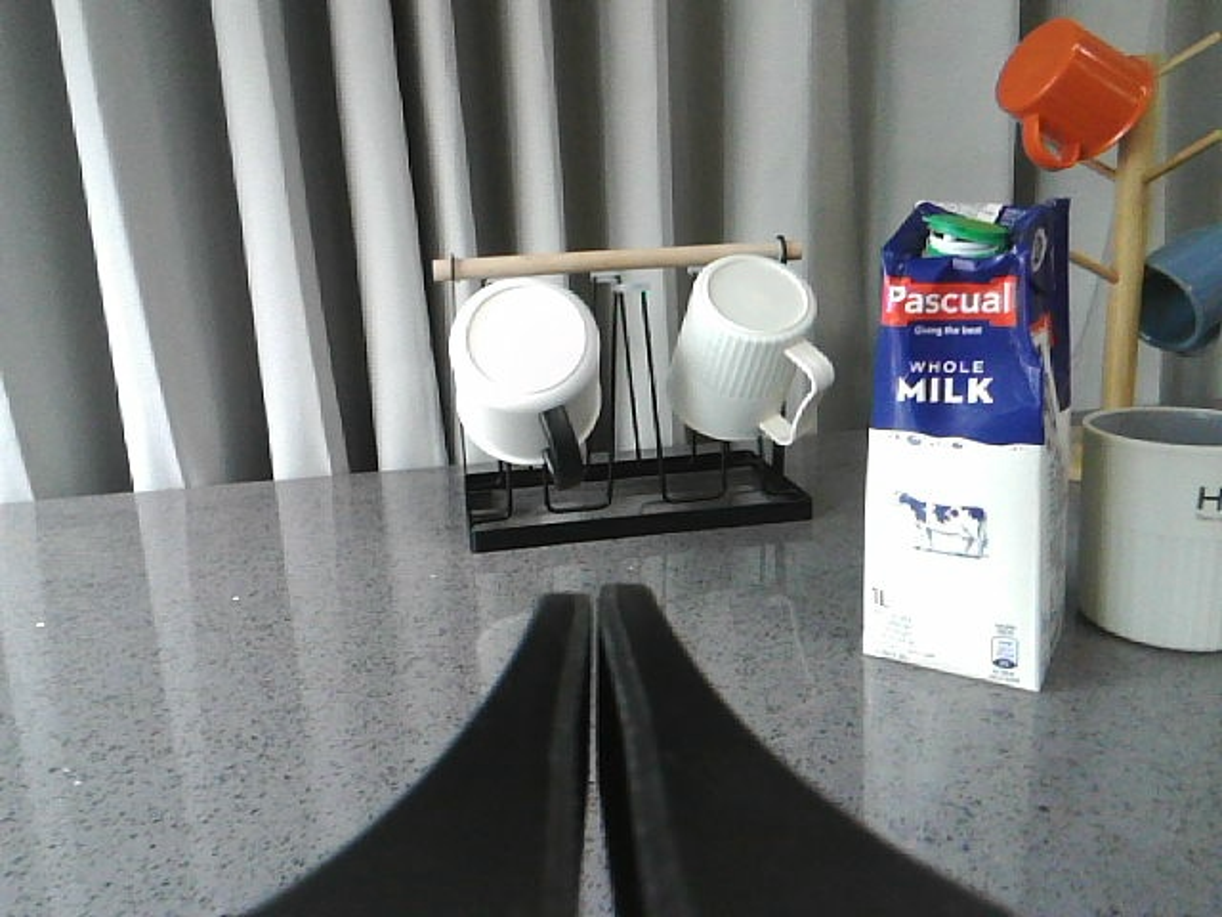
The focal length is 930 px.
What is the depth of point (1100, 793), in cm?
33.3
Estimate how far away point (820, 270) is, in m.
0.826
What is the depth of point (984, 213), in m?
0.423
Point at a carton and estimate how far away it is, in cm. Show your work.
Position in the image: (965, 449)
Endpoints: (964, 676), (968, 208)
Size in the image = sqrt((968 - 964)^2 + (676 - 208)^2) = 468 px
Real size ≈ 20.6 cm
Depth = focal length * real size / size in the image = 930 * 20.6 / 468 = 40.9 cm
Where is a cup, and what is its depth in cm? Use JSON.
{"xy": [1154, 526], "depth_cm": 41.9}
